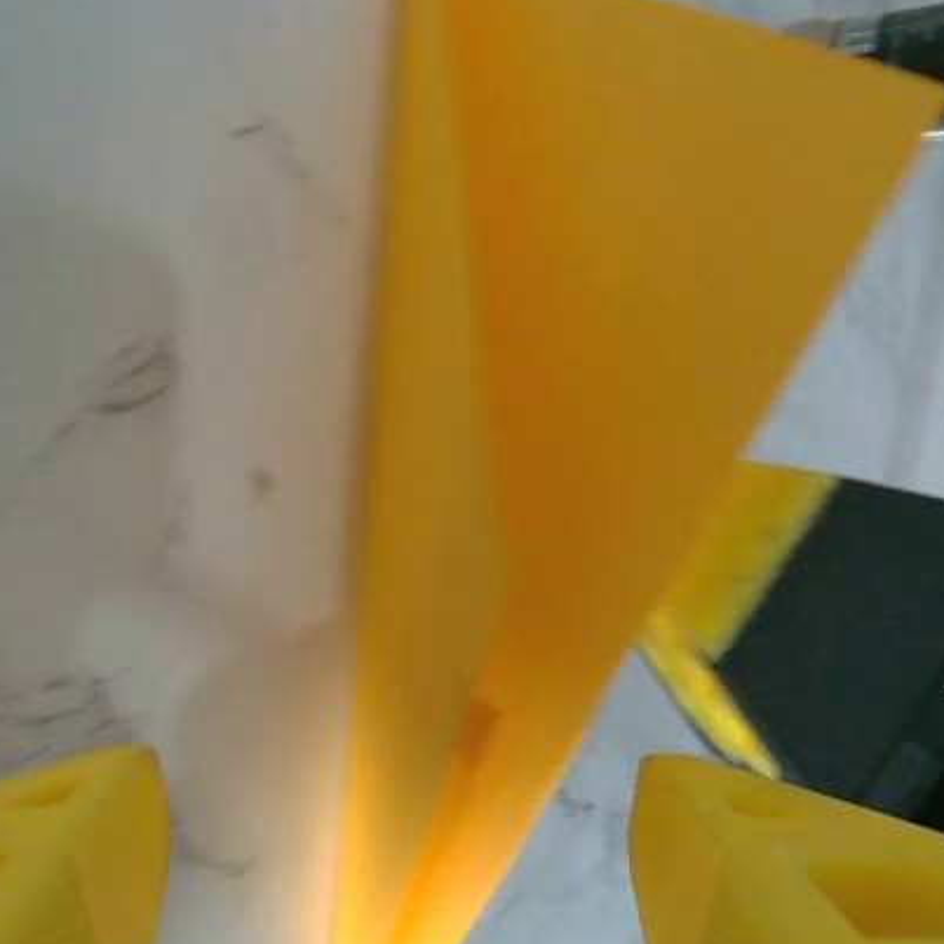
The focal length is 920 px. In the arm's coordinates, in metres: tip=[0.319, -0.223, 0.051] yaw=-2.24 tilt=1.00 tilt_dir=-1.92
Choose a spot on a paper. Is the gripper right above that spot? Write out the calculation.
Paper: at (637, 189)
Where the gripper would land: (130, 695)
Gap right in the picture ~ 0.049 m
Gap up in the picture ~ 0.064 m
Picture right, in the arm's axes = (cos(yaw), sin(yaw)) = (cos(-2.24), sin(-2.24)) = (-0.620, -0.784)
Picture up, in the arm's axes = (-sin(yaw), cos(yaw)) = (0.784, -0.620)
Move = gap right * picture right + gap up * picture up = 0.049 * (-0.620, -0.784) + 0.064 * (0.784, -0.620) = (0.020, -0.078) m
New position = tip + move = (0.319, -0.223) + (0.020, -0.078) = (0.339, -0.301) m
Distance to move = sqrt(0.020**2 + (-0.078)**2) = 0.081 m
Lined up (within 0.02 m)? 0.081 >= 0.02, so no
